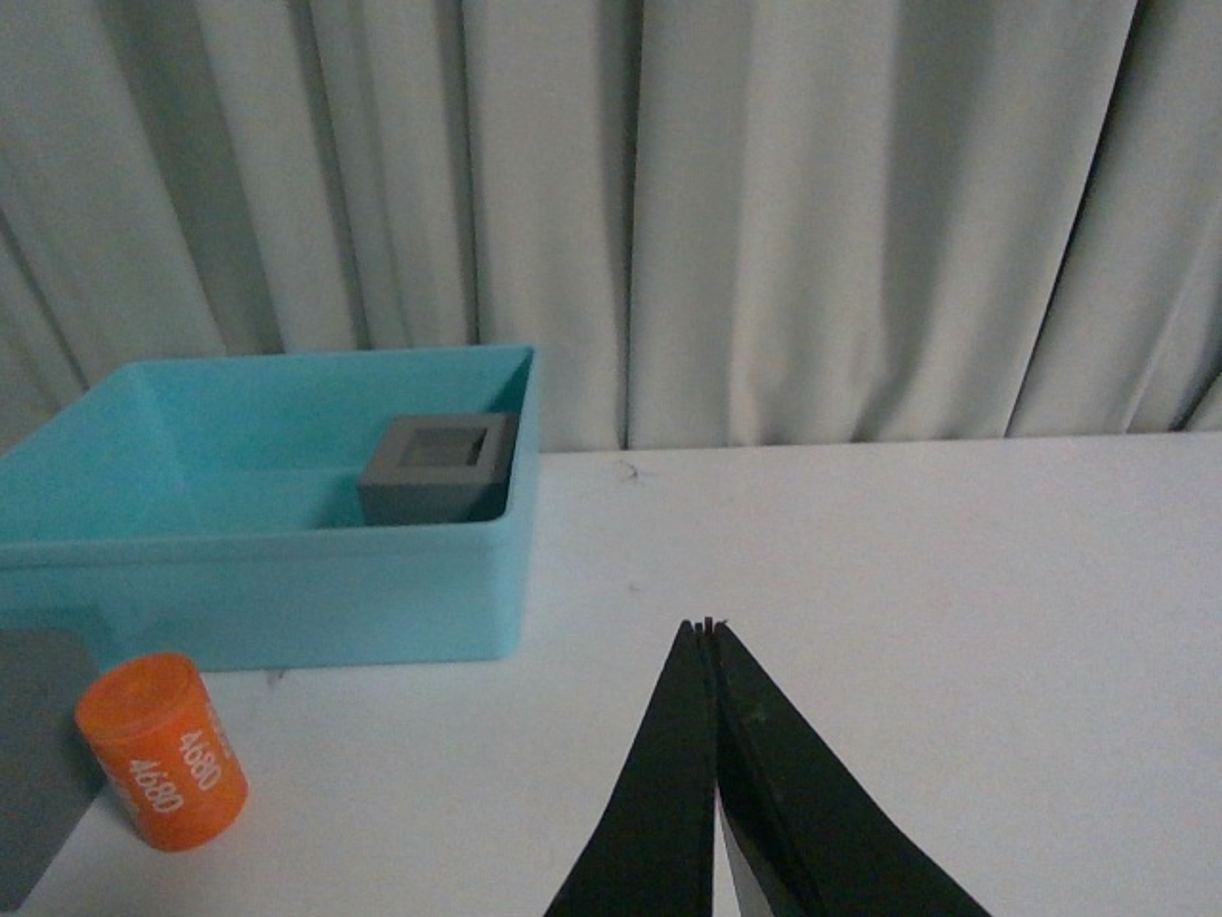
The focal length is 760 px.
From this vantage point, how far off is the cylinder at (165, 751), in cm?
Roughly 31.6 cm.
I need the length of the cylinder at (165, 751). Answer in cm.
Roughly 9.2 cm.
